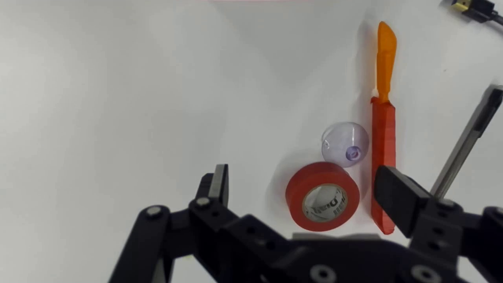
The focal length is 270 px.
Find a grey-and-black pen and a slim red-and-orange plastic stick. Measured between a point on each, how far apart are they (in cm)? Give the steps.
Grey-and-black pen: at (459, 163), depth ≈ 26.4 cm
Slim red-and-orange plastic stick: at (383, 133), depth ≈ 22.8 cm
Offset across the image ≈ 9.6 cm
Depth offset = 26.4 - 22.8 = 3.6 cm
Distance = √(offset across the image² + depth offset²) = √(9.6² + 3.6²) = 10.3 cm
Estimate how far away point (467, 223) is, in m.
0.11
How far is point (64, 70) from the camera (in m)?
0.20
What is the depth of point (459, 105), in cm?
24.4
